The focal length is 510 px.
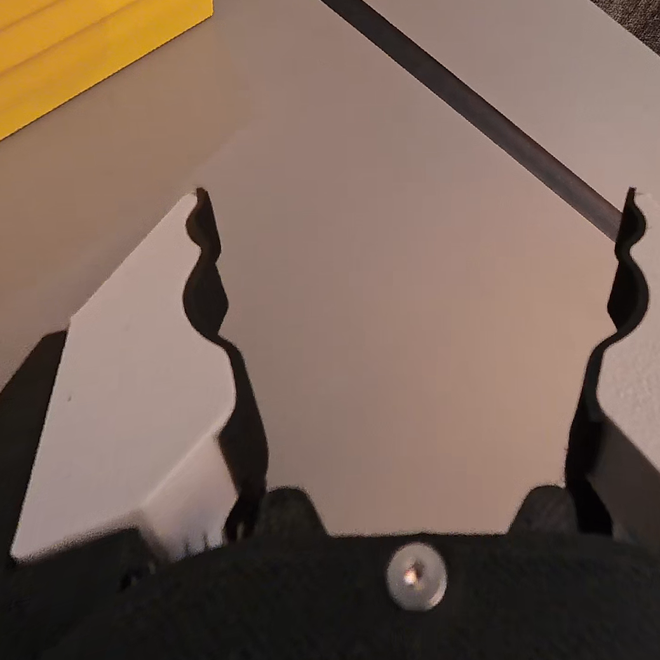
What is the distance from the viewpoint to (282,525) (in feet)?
0.21

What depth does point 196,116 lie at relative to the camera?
319 mm

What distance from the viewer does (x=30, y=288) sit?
30.0 cm

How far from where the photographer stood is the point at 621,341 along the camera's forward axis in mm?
76

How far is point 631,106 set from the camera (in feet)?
1.13

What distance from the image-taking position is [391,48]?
0.34 meters

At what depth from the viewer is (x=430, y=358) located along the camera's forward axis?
0.31 meters

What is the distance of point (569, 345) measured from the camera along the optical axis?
31.4 cm
